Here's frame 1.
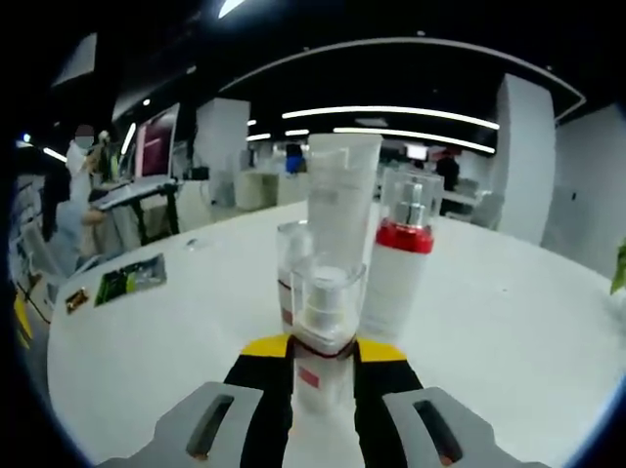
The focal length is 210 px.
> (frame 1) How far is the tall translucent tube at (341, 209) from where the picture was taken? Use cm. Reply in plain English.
I'd estimate 13.6 centimetres.
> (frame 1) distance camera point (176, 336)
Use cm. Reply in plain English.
Maybe 16.5 centimetres.
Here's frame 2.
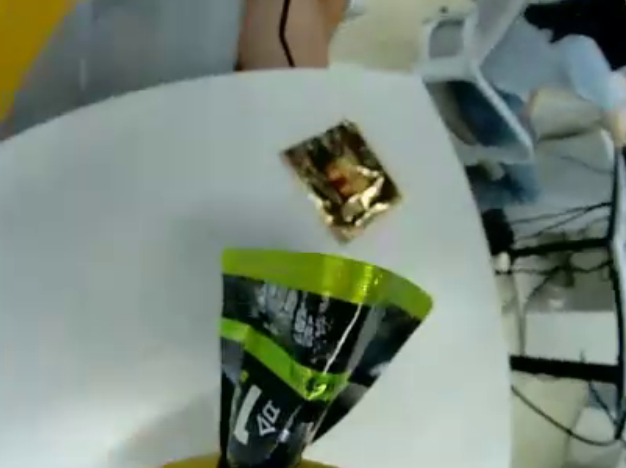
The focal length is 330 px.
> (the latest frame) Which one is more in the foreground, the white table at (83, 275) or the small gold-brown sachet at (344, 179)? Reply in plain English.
The white table, by the look of it.
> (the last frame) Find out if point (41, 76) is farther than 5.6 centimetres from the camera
yes
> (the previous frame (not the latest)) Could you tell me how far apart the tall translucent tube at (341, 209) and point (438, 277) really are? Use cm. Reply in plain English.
27.3 centimetres or so.
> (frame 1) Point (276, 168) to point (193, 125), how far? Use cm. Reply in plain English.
I'd say 238.9 centimetres.
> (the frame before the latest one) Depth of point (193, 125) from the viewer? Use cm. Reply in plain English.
Around 310.8 centimetres.
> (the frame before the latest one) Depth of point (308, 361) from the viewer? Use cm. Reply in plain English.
It's roughly 9.4 centimetres from the lens.
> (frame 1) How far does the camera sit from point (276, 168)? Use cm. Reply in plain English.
Close to 288.5 centimetres.
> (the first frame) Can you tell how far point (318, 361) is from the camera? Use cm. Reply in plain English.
About 9.0 centimetres.
